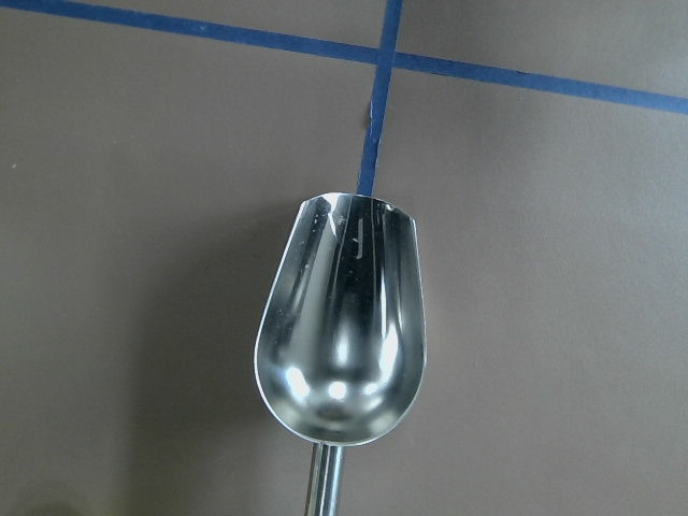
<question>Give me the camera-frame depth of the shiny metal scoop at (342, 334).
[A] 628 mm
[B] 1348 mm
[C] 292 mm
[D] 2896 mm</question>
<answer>[C] 292 mm</answer>
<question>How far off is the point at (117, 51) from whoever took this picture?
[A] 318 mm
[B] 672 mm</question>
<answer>[A] 318 mm</answer>
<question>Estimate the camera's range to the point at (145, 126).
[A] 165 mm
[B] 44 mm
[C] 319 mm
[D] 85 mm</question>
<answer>[C] 319 mm</answer>
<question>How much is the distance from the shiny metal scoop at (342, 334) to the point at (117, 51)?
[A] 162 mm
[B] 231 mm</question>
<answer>[B] 231 mm</answer>
